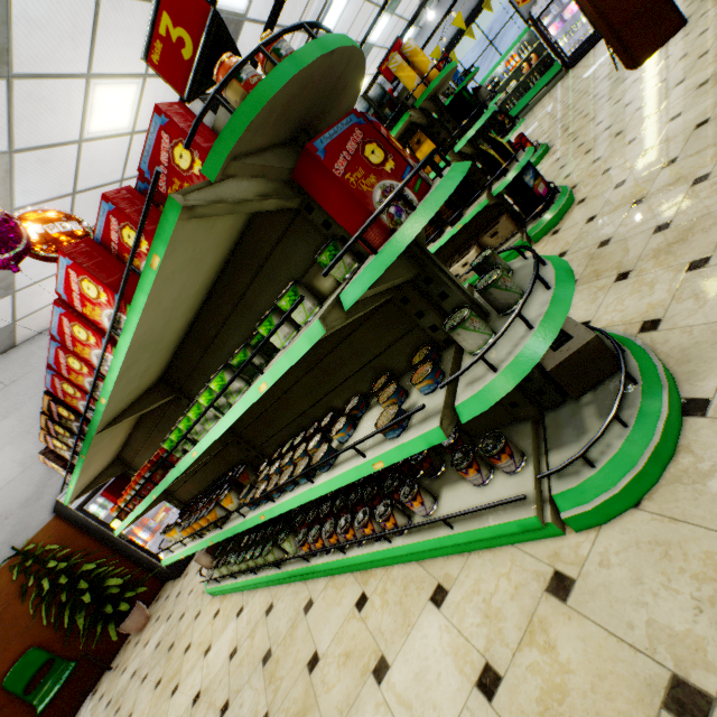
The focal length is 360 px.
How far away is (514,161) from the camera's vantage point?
157 inches

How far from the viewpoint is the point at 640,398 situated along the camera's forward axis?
58.0 inches

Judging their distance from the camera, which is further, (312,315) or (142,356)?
(142,356)

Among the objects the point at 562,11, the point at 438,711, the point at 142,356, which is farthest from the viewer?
the point at 562,11

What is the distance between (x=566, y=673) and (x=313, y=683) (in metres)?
1.48

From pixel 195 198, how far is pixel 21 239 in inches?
104

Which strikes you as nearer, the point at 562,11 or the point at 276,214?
the point at 276,214

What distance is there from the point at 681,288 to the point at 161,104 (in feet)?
8.55

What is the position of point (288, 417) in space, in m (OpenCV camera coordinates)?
(-0.51, 0.43, 2.63)

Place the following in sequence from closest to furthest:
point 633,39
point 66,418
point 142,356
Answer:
1. point 142,356
2. point 66,418
3. point 633,39

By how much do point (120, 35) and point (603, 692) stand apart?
663 centimetres

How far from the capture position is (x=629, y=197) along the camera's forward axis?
9.91 feet

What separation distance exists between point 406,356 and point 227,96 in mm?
1340

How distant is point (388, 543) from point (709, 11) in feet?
25.5

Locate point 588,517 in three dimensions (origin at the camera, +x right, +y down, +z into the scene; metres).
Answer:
(0.90, 0.62, 1.40)

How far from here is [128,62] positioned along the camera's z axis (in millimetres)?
4473

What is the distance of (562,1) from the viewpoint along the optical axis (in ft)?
37.3

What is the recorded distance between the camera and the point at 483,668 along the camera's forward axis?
138 centimetres

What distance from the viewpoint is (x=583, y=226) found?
10.9 ft

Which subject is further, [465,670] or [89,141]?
[89,141]

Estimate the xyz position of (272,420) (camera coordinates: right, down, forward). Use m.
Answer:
(-0.65, 0.47, 2.72)

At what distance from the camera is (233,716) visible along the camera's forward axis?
93.0 inches

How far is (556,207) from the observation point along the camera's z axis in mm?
3854
